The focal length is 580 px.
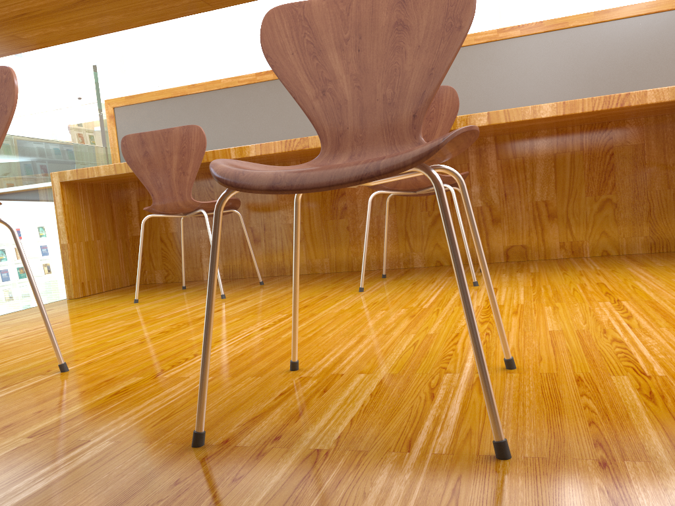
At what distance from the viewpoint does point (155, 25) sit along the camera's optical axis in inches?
425

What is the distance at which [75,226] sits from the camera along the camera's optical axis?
9.26ft

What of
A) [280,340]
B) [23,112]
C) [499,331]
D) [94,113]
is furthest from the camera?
[23,112]

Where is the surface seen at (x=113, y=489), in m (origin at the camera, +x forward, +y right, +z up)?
(0.70, -0.27, -0.28)

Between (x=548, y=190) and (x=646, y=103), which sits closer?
(x=646, y=103)

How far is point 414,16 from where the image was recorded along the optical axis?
3.28 ft

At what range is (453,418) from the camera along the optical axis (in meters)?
0.81

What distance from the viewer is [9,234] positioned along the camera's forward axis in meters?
2.50

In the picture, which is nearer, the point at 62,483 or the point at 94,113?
the point at 62,483

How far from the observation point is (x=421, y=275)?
2.44 m

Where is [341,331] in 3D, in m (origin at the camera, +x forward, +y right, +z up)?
(1.47, 0.01, -0.20)

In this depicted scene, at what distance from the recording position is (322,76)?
1.05 meters

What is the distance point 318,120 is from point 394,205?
67.5 inches

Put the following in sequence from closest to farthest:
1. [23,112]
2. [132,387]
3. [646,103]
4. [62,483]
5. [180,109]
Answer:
[62,483]
[132,387]
[646,103]
[180,109]
[23,112]

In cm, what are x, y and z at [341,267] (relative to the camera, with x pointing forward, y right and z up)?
(284, 2, -7)

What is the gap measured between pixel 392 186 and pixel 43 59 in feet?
29.5

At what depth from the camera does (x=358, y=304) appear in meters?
1.86

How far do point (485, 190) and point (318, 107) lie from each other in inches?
67.0

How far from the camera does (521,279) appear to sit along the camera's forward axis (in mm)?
2057

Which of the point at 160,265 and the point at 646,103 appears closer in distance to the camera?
the point at 646,103

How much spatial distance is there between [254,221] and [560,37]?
5.35 feet

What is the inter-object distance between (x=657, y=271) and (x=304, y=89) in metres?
1.46

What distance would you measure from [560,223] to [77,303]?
215 centimetres
